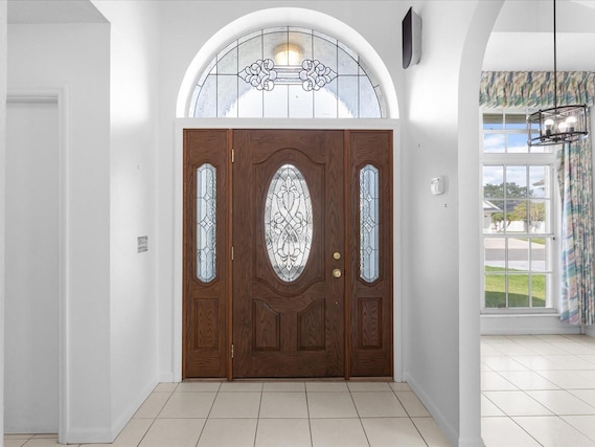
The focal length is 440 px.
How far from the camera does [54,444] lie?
2.55 m

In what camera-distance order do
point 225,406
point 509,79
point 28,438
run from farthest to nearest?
point 509,79
point 225,406
point 28,438

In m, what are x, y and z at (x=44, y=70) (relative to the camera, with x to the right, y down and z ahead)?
(-1.51, -0.91, 2.59)

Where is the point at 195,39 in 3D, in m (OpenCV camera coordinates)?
(-0.85, -1.52, 3.60)

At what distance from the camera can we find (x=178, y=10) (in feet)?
11.8

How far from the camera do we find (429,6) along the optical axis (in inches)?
121

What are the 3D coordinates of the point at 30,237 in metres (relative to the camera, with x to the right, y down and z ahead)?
(-1.64, 0.08, 2.66)

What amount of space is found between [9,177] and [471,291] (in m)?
2.83

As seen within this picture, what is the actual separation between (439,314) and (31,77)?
2.92 m

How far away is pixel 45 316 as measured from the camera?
8.71ft

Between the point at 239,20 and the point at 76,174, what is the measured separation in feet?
6.31

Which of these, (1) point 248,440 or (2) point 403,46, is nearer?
(1) point 248,440

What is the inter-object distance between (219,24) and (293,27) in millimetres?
666

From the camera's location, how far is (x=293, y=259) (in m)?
3.72

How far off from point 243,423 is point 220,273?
4.05 feet

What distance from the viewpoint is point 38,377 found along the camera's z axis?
8.70 ft

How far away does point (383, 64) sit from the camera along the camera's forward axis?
365 centimetres

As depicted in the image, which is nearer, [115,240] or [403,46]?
[115,240]

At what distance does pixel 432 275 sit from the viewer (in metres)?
3.01

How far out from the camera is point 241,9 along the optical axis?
3.60 metres

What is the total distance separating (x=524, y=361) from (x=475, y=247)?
2.35 meters

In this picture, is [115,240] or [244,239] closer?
[115,240]

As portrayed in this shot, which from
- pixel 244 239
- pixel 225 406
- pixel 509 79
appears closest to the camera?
pixel 225 406
